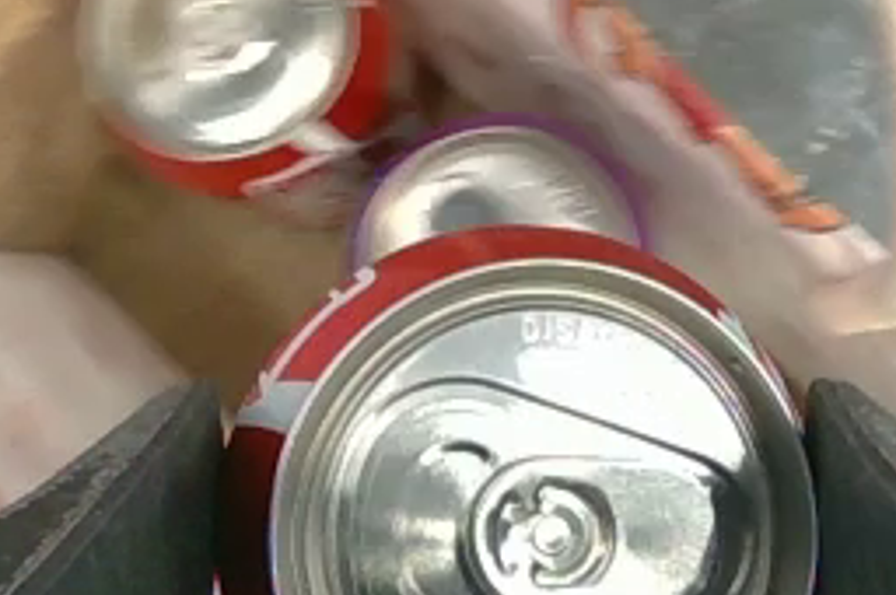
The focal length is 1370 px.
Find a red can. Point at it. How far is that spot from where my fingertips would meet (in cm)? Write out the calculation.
Where the fingertips would meet: at (514, 398), depth ≈ 14.9 cm
Red can: at (519, 519), depth ≈ 12.9 cm
Forward = object depth - fingertip depth = 12.9 - 14.9 = -2.0 cm
Right of the fingertips ≈ 0.1 cm
Down from the fingertips ≈ 0.9 cm
Distance = √(forward² + right² + down²) = √((-2.0)² + 0.1² + 0.9²) = 2.2 cm
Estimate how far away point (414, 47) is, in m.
0.331
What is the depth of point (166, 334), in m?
0.385
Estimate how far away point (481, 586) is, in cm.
12.9
